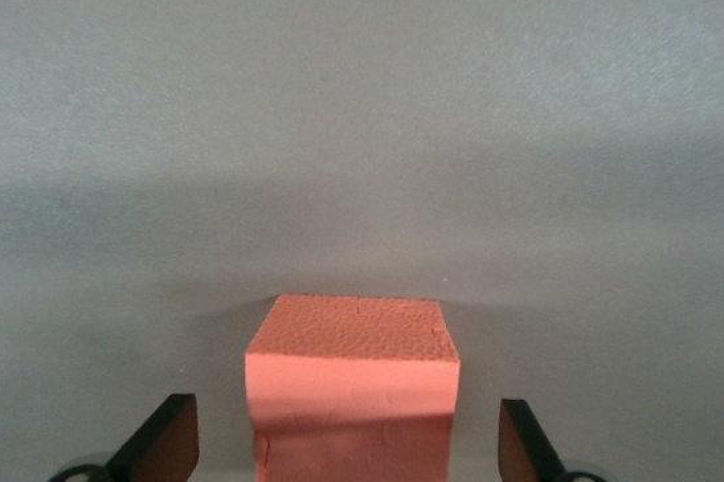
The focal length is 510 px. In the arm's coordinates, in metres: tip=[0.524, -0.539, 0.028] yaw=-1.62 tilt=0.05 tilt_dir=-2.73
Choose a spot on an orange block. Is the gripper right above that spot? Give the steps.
Orange block: pixel (352, 379)
Spot straight below the gripper: (349, 427)
Offset right in the image ~ 0.003 m
Offset up in the image ~ 0.027 m
Image right, in the arm's axes = (cos(yaw), sin(yaw)) = (cos(-1.62), sin(-1.62)) = (-0.049, -0.999)
Image up, in the arm's axes = (-sin(yaw), cos(yaw)) = (0.999, -0.049)
Move = offset right * image right + offset up * image up = 0.003 * (-0.049, -0.999) + 0.027 * (0.999, -0.049) = (0.027, -0.004) m
Goal = tip + move = (0.524, -0.539) + (0.027, -0.004) = (0.551, -0.543) m
Length of the move = sqrt(0.027**2 + (-0.004)**2) = 0.027 m
Lined up (within 0.02 m)? 0.027 >= 0.02, so no
